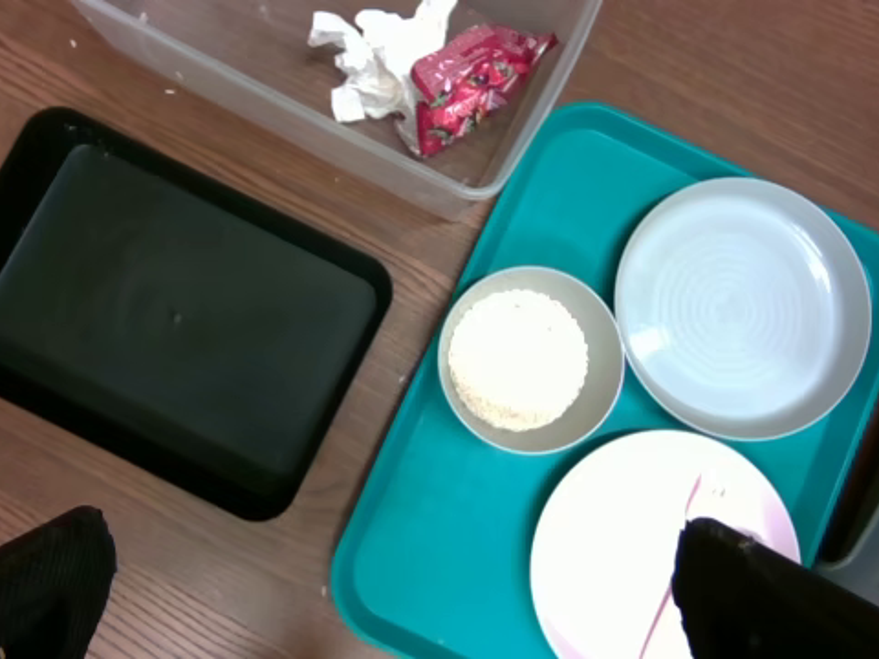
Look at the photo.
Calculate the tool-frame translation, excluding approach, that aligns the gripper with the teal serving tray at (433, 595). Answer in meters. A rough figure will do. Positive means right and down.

[0.03, 0.27]

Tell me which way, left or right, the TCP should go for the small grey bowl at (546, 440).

right

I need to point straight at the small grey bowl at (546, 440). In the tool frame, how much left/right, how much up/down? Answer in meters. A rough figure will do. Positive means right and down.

[0.10, 0.17]

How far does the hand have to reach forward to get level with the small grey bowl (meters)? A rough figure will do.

0.25

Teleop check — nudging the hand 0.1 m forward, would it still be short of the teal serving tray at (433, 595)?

Yes

